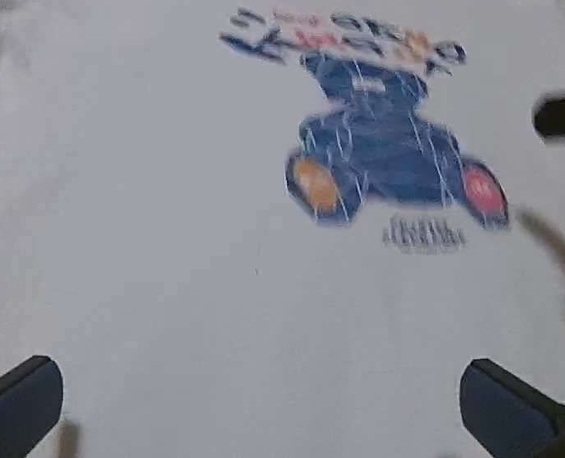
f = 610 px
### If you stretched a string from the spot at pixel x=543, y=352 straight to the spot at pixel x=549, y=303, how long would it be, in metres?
Approximately 0.026 metres.

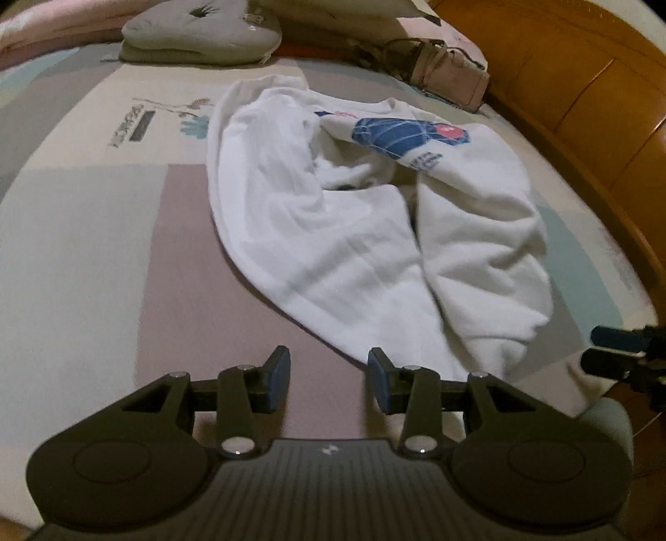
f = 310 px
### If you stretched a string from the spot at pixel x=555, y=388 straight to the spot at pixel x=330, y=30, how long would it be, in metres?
Approximately 0.841 metres.

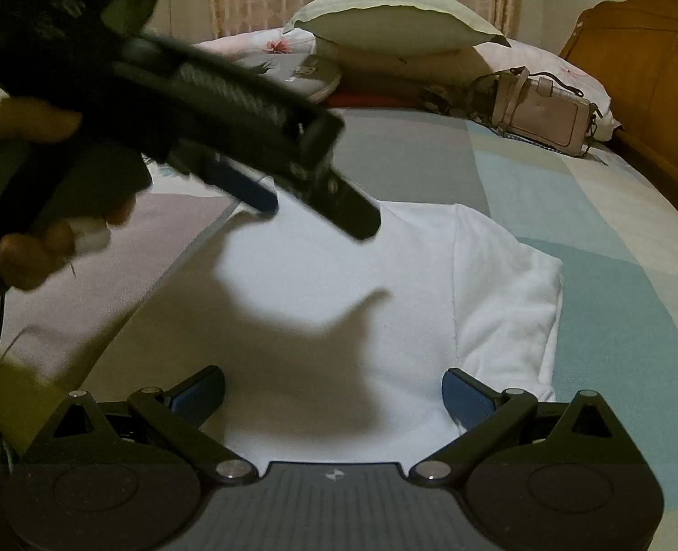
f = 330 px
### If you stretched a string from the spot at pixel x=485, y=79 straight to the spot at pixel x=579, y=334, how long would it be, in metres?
Approximately 0.682 metres.

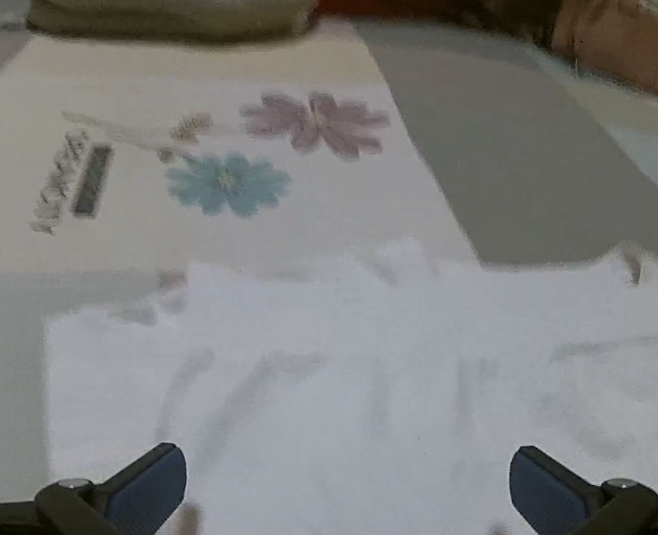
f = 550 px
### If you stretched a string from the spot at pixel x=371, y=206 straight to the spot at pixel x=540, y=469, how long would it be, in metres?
Approximately 0.224 metres.

